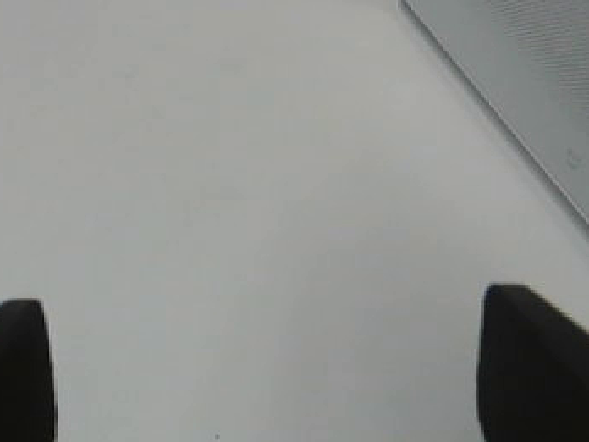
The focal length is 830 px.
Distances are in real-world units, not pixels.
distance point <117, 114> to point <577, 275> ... 257 millimeters
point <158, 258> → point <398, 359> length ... 125 millimeters
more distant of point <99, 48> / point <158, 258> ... point <99, 48>
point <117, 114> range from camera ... 468 millimeters
